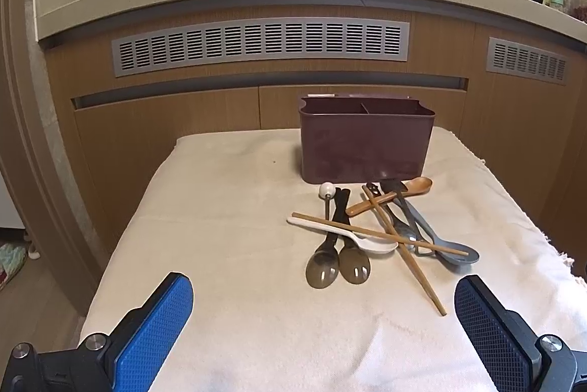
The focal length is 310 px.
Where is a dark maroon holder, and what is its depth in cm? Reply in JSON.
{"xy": [356, 138], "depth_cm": 40.2}
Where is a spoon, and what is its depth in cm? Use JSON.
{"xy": [353, 261], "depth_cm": 30.6}
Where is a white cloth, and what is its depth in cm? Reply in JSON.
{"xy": [286, 387], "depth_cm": 19.3}
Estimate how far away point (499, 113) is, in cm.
63.9
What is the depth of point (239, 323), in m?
0.241
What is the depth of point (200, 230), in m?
0.342
